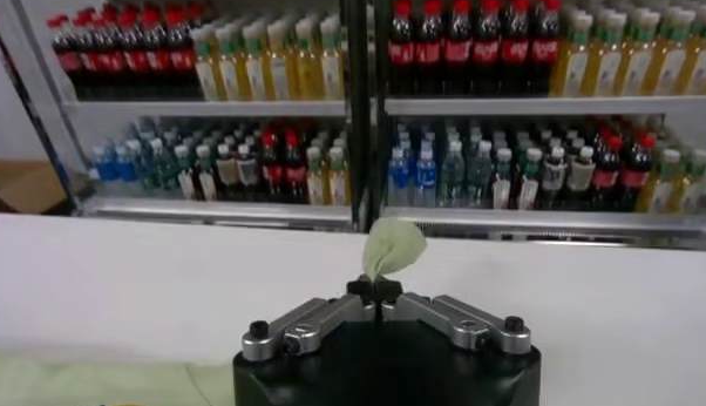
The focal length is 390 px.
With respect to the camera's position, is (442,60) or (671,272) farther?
(442,60)

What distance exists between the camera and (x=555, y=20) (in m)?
0.90

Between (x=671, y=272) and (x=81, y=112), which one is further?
(x=81, y=112)

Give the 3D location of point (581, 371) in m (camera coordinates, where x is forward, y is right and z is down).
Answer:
(0.261, 0.157, 0.116)

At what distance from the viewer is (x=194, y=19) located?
1.11 metres

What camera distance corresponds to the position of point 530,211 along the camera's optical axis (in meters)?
1.08

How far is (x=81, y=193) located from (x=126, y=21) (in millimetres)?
580

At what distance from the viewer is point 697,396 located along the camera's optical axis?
24.2 centimetres

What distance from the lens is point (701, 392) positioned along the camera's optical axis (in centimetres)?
24.4

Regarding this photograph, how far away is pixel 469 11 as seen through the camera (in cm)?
95.1

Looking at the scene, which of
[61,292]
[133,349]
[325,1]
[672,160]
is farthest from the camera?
[325,1]

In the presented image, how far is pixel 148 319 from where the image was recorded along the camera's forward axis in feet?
1.07

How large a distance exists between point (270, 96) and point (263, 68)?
0.251ft

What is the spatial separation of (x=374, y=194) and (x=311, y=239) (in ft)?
2.48

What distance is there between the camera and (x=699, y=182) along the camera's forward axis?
3.236 feet

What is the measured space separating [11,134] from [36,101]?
125.7 cm

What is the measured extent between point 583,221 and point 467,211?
312mm

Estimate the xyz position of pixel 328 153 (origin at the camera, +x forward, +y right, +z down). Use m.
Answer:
(1.180, -0.071, -0.150)

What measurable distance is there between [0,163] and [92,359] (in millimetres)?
2522

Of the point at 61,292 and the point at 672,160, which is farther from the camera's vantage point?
the point at 672,160

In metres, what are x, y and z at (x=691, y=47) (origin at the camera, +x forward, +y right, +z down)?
(0.872, 0.785, -0.360)

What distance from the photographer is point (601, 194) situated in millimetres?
1055

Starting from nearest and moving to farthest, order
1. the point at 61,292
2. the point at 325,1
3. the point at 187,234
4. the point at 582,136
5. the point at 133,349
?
the point at 133,349, the point at 61,292, the point at 187,234, the point at 582,136, the point at 325,1
